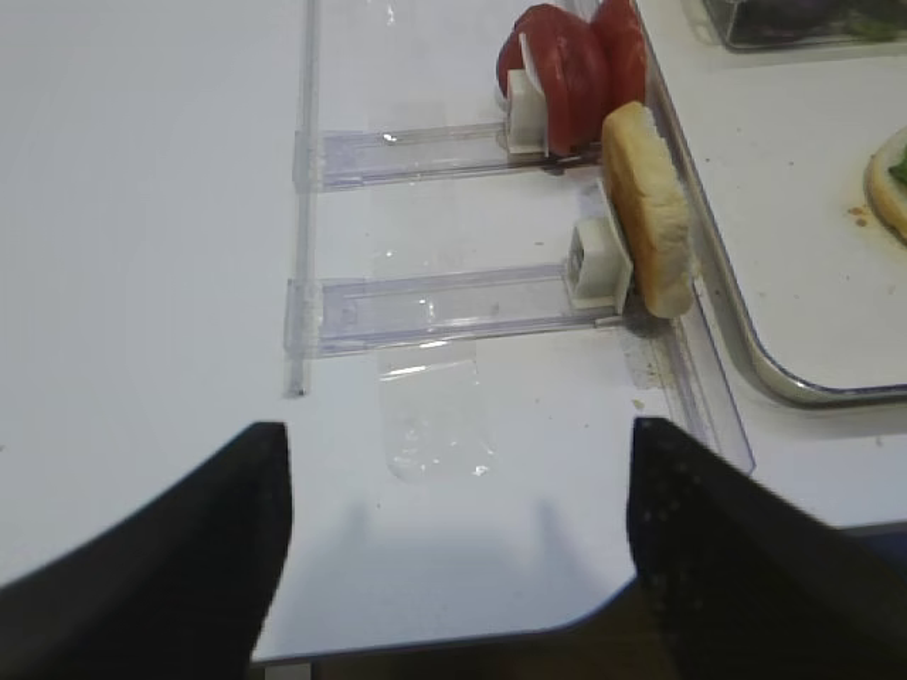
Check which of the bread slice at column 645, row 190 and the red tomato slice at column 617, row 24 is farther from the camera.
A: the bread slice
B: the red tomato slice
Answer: B
